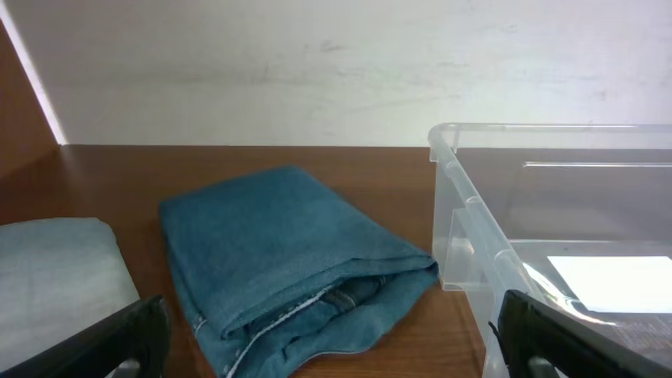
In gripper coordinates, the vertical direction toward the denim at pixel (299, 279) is down.
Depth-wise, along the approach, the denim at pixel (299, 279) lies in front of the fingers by 5.4 inches.
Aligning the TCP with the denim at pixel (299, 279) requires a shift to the left.
